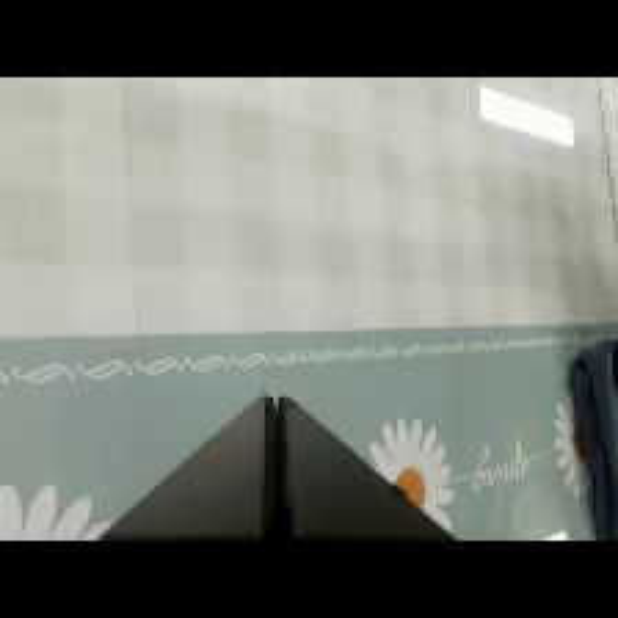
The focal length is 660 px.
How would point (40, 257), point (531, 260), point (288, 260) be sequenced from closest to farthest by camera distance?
1. point (40, 257)
2. point (288, 260)
3. point (531, 260)

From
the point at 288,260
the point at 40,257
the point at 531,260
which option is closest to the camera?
the point at 40,257

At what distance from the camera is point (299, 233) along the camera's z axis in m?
0.47

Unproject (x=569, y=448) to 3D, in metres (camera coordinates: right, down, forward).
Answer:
(0.297, 0.136, 0.699)

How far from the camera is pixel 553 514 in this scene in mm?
658

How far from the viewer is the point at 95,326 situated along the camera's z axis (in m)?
0.36

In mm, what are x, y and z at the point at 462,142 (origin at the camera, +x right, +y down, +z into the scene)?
(166, -170, 633)

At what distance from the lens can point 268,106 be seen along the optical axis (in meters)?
0.47

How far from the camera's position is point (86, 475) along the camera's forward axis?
34.8cm

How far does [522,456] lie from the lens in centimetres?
63.6

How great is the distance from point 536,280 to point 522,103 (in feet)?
0.65

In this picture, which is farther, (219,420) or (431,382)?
(431,382)

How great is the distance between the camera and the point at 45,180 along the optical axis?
0.35 m

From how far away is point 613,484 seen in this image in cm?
70.4

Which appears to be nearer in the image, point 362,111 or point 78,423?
point 78,423

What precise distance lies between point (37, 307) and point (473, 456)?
15.64 inches

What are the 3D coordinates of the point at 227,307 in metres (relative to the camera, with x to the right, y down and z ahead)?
(-0.039, -0.008, 0.424)

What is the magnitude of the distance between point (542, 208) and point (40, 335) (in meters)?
0.57

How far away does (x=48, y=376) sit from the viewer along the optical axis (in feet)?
1.12

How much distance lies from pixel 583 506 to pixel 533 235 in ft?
0.96

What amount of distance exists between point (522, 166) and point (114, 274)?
50.1 cm

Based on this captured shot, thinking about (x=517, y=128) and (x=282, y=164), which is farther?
(x=517, y=128)

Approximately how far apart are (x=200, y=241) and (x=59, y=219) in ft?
0.30
